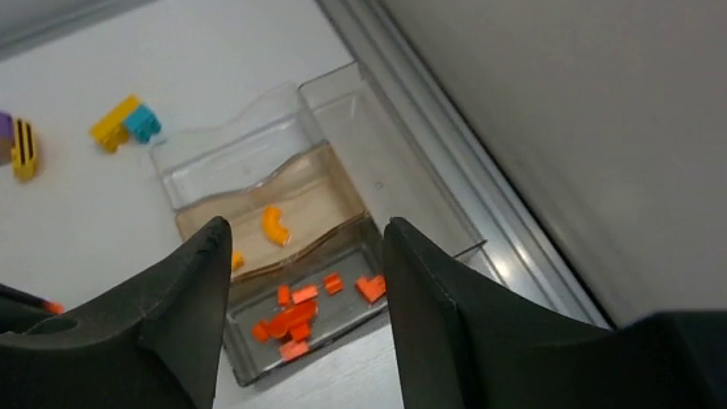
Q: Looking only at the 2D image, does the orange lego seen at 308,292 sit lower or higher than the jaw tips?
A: lower
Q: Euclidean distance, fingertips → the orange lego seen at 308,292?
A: 13.9 in
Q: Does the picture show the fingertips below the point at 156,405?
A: no
